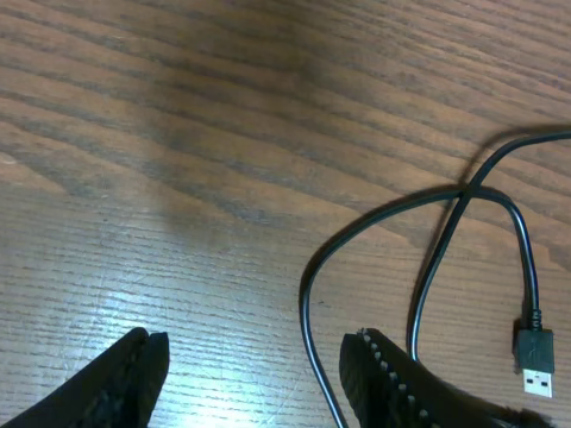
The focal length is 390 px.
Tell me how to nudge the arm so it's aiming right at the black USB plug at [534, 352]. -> Right by 5.8 in, down by 3.2 in
